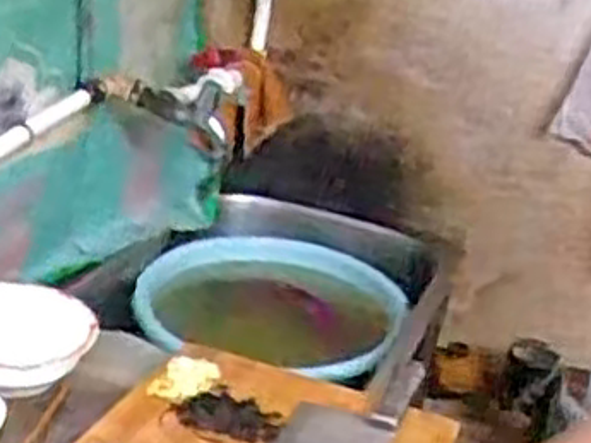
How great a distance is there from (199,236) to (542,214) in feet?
1.742

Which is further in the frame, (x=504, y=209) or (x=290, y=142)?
(x=504, y=209)

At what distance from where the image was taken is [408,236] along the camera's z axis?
5.141 feet

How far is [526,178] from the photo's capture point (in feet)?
5.228

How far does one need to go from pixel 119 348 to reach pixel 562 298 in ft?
2.753

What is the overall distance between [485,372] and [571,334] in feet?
0.501

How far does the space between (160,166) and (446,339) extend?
0.551 metres

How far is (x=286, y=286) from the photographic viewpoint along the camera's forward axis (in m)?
1.488

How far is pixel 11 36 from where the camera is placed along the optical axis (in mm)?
1011

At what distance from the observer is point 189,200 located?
141.2 cm

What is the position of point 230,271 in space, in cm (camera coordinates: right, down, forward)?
(-8.8, 6.7, 147.0)

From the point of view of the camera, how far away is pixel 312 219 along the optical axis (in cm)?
146.0

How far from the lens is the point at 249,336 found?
1.574 meters

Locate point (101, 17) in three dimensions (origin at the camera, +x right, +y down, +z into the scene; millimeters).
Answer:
(-201, -212, 1130)

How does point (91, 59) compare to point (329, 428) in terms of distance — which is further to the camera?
point (91, 59)

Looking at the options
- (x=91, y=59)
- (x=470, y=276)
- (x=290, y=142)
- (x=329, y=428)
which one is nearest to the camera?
(x=329, y=428)

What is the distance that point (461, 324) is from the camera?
162.5cm

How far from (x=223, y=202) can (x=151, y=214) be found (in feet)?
0.397

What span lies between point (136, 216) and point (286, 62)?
0.287 meters

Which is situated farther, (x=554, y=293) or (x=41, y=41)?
(x=554, y=293)

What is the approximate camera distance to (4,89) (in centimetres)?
102.5

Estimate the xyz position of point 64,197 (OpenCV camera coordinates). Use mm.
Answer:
(-254, -26, 1195)

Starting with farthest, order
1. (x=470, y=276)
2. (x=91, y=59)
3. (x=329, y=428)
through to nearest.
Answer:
(x=470, y=276) > (x=91, y=59) > (x=329, y=428)
